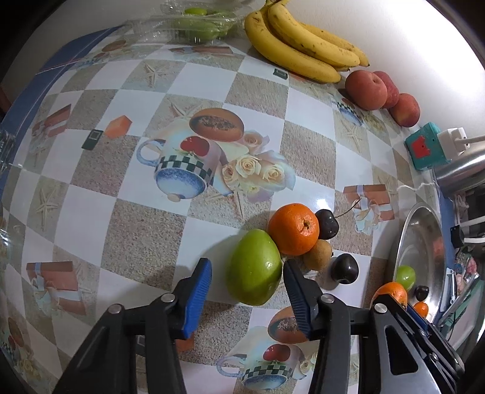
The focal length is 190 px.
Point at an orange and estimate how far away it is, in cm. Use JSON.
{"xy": [293, 229], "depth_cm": 12.7}
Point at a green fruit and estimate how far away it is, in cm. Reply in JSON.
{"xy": [253, 272], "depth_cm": 11.1}
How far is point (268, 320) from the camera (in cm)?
14.1
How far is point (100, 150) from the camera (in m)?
0.13
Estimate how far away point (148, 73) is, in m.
0.16
